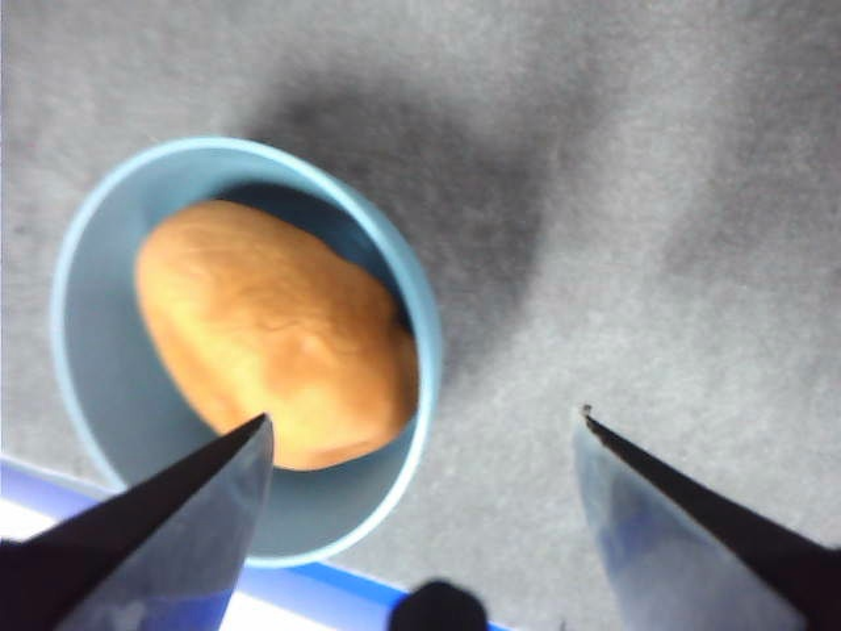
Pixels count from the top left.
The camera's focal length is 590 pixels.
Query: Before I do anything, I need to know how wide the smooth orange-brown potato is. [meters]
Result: 0.064 meters, roughly.
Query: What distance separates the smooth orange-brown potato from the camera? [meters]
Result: Somewhere near 0.158 meters.
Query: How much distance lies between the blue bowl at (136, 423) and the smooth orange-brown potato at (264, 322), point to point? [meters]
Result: About 0.073 meters, straight-line.
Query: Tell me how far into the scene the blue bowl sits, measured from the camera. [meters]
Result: It's roughly 0.195 meters from the lens.
